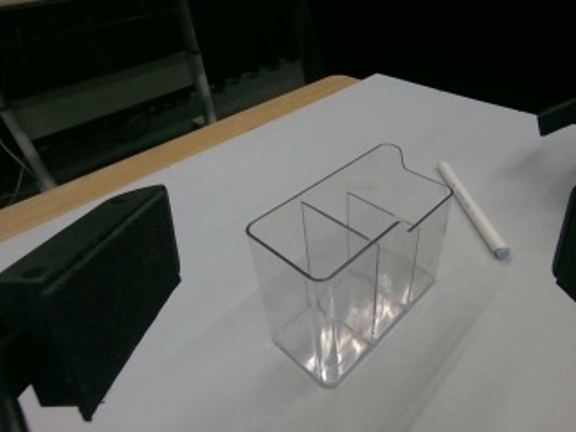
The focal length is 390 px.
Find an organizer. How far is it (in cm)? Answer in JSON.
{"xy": [346, 245], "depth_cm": 23.1}
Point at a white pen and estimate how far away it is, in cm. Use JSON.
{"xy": [497, 245], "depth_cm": 32.7}
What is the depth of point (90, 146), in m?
1.95
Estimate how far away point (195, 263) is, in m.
0.35
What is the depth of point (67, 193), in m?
0.47
